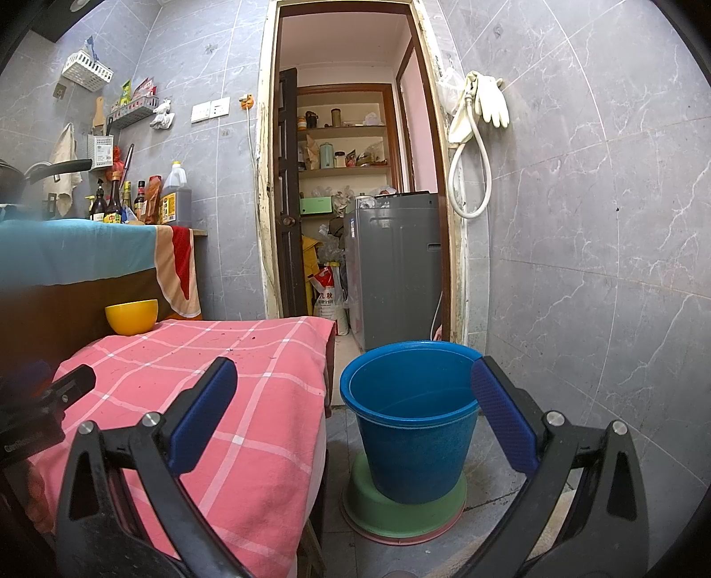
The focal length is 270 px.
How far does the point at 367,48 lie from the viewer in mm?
1666

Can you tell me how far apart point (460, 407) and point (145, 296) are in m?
0.794

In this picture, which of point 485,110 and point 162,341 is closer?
point 162,341

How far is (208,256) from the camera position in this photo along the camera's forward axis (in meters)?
0.904

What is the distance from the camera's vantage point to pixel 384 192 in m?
2.119

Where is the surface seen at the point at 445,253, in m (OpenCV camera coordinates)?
(0.382, -0.119, 1.052)

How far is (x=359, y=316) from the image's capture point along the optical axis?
4.763ft

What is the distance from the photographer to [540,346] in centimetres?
64.8

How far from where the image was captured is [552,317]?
598mm

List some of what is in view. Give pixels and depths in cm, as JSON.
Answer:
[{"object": "green basin", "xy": [402, 511], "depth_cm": 39.8}]

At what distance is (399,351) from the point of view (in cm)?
55.4

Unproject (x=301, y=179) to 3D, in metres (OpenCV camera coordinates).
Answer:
(-0.412, -0.857, 2.133)

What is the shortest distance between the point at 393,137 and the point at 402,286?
1396 millimetres

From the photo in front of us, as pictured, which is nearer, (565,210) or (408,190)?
(565,210)

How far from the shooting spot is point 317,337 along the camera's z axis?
0.465m

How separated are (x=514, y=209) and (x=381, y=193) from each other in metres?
1.519

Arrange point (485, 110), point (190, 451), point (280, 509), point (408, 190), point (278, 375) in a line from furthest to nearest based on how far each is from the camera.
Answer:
point (408, 190), point (485, 110), point (278, 375), point (280, 509), point (190, 451)

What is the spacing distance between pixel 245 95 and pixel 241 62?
0.681ft
